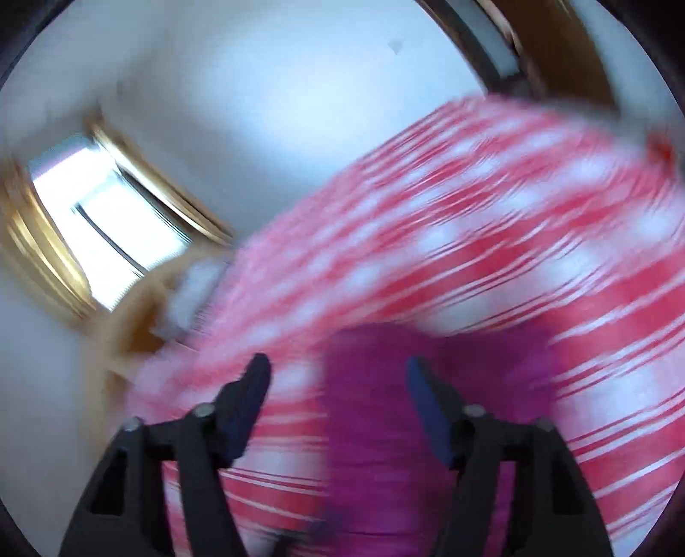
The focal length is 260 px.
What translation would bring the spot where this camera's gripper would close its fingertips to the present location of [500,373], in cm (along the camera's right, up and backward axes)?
(16.4, -4.7, -8.5)

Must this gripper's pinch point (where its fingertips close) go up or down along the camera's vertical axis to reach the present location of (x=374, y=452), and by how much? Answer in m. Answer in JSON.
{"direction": "down", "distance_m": 0.142}

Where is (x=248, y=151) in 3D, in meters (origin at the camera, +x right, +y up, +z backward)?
(-0.709, 1.122, -1.823)

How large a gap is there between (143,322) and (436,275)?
57.79 inches

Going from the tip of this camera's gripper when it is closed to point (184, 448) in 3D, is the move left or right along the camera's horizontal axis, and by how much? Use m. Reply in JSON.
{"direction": "left", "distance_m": 0.043}

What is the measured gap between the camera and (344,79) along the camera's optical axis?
1374mm

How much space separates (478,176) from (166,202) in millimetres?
1958

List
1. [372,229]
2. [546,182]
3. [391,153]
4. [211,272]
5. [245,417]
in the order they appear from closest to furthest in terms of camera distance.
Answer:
[245,417]
[546,182]
[372,229]
[391,153]
[211,272]

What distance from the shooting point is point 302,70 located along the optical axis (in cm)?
134.6

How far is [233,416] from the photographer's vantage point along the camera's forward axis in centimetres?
7.0

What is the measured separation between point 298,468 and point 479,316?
0.32 metres

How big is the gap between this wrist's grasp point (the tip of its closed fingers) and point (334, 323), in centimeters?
34.6

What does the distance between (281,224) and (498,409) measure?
130.9 centimetres

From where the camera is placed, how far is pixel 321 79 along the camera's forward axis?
139.5 cm

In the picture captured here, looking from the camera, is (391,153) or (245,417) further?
(391,153)

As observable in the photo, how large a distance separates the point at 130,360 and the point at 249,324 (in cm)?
89.9

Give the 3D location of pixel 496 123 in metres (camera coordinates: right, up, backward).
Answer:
(0.454, 0.467, -0.516)

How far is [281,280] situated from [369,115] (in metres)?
1.48

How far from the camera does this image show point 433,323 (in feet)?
1.08

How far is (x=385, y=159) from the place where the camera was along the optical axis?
3.034 ft

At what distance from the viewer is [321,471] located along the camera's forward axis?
275 mm

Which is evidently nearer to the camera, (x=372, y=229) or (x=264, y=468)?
(x=264, y=468)

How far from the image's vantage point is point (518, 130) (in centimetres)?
43.2

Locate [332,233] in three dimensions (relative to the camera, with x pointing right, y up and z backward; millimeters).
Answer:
(-10, 168, -760)

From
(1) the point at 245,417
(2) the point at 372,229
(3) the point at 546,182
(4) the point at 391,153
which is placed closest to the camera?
(1) the point at 245,417

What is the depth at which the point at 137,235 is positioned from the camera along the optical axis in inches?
57.08

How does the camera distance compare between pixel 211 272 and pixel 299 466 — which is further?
pixel 211 272
